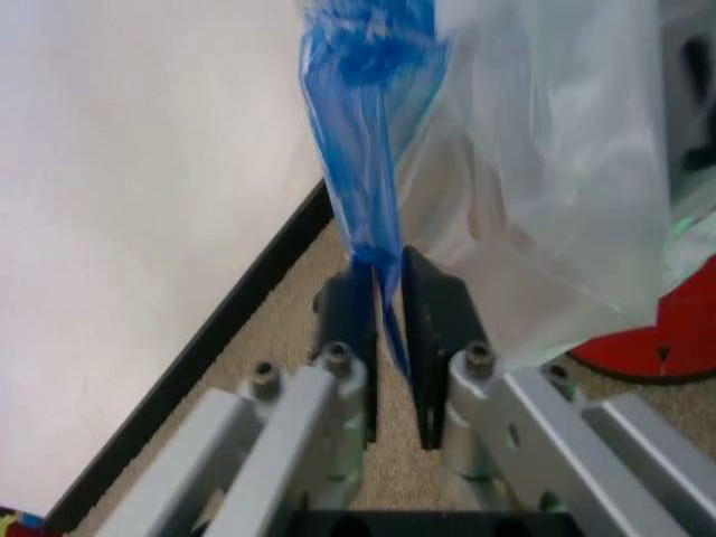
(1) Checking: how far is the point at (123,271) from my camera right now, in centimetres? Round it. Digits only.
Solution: 49
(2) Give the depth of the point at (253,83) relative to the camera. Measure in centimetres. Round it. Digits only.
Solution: 46
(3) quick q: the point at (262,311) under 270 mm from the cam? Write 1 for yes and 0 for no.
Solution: 0
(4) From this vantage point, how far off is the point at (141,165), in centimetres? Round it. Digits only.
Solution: 44
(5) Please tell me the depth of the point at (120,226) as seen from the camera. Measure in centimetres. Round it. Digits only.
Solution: 46
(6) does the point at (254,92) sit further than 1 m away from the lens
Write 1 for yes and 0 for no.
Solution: 0
